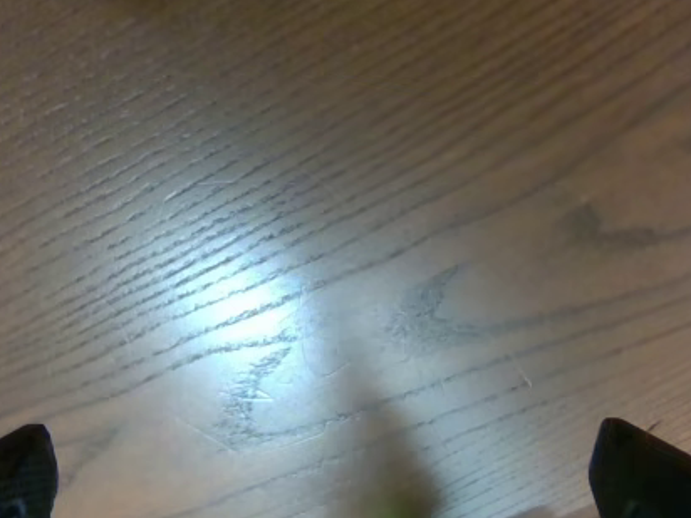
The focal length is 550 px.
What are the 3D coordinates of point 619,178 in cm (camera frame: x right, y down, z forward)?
(10.7, -3.1, 21.7)

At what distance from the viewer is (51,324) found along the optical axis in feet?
0.662

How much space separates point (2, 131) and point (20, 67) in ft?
0.072

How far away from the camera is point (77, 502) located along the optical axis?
0.795 ft

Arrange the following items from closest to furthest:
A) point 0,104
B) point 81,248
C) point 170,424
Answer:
point 0,104 < point 81,248 < point 170,424

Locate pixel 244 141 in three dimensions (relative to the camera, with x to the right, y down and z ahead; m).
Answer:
(-0.035, -0.040, 0.185)

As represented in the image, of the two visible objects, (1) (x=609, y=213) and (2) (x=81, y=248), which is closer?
(2) (x=81, y=248)

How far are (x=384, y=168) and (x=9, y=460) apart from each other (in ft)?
0.490

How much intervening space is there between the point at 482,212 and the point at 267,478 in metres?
0.157

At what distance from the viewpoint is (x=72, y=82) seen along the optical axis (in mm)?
168

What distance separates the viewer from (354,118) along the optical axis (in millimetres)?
189

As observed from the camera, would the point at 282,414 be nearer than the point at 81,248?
No

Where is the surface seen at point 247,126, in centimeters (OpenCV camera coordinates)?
(-3.3, -4.5, 18.3)

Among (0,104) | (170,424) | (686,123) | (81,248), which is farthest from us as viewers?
(170,424)

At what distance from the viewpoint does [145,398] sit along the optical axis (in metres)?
0.224

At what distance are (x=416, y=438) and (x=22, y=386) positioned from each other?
0.174 m

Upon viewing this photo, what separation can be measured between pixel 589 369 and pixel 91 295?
0.725ft

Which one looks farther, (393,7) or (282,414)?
(282,414)

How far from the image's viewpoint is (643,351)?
0.260 metres

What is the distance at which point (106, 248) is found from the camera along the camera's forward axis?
0.633 ft

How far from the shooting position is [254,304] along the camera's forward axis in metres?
0.213

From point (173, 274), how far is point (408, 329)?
0.099m

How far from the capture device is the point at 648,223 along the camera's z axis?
0.228 metres
